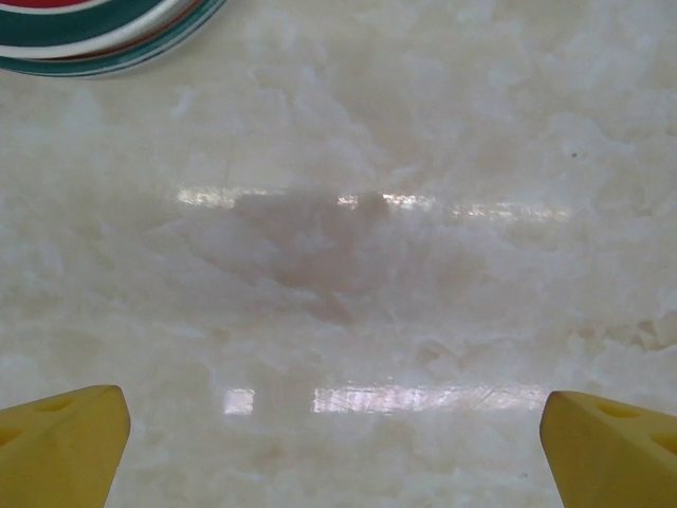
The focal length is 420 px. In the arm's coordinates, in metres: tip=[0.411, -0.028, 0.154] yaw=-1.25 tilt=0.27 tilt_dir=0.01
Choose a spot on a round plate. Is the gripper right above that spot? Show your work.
Round plate: at (97, 66)
Going straight down, the gripper lands at: (313, 271)
Offset right in the image ~ -0.092 m
Offset up in the image ~ 0.097 m
Image right, in the arm's axes = (cos(yaw), sin(yaw)) = (cos(-1.25), sin(-1.25)) = (0.315, -0.949)
Image up, in the arm's axes = (-sin(yaw), cos(yaw)) = (0.949, 0.315)
Move = offset right * image right + offset up * image up = -0.092 * (0.315, -0.949) + 0.097 * (0.949, 0.315) = (0.063, 0.118) m
Goal = tip + move = (0.411, -0.028) + (0.063, 0.118) = (0.474, 0.090) m
Distance to move = sqrt(0.063**2 + 0.118**2) = 0.134 m
Lined up (within 0.02 m)? 0.134 >= 0.02, so no
